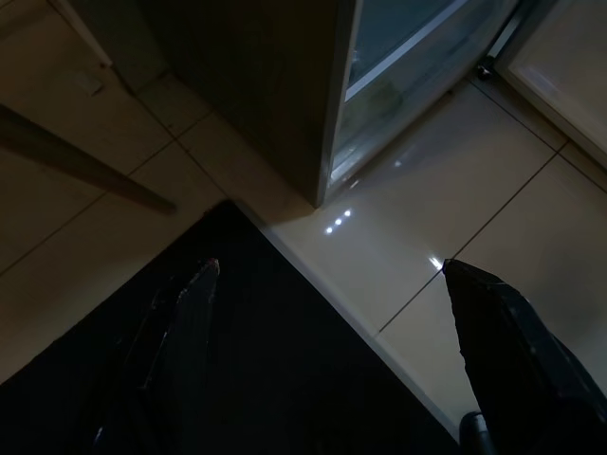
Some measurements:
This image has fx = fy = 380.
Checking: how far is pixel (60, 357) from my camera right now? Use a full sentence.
The estimated depth of pixel (60, 357) from the camera is 65.8 cm.

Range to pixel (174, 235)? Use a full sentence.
The estimated depth of pixel (174, 235) from the camera is 70.2 cm.

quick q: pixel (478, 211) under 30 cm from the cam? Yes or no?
No.

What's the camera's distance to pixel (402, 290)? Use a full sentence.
In camera coordinates, pixel (402, 290) has a depth of 66.5 cm.

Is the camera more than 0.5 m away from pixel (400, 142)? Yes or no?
Yes.

